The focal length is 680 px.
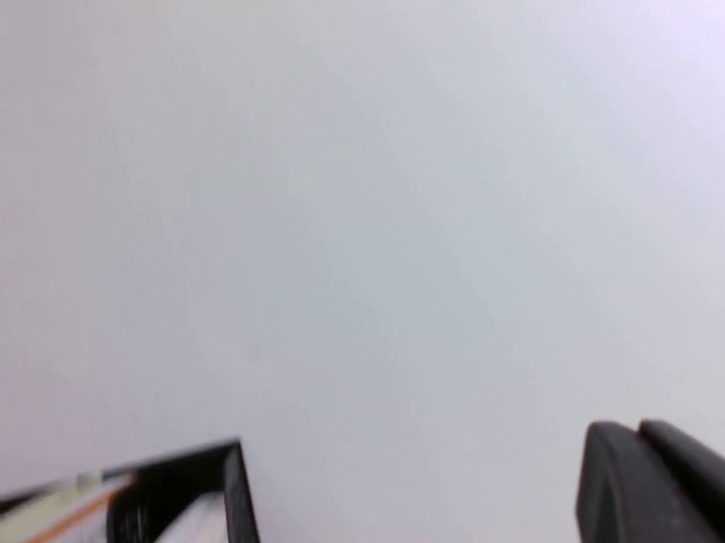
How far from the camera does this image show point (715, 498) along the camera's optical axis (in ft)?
0.285

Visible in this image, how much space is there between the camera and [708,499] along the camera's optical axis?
87 mm

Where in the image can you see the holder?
[182, 487]

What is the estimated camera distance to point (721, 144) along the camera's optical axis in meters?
0.484

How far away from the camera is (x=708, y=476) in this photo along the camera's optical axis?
91 millimetres

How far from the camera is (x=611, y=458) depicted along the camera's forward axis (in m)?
0.099

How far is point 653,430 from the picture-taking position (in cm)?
10.8

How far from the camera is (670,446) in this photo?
0.101 meters

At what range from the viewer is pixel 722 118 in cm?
48.4

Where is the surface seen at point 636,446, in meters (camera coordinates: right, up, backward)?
(0.041, -0.024, -0.101)
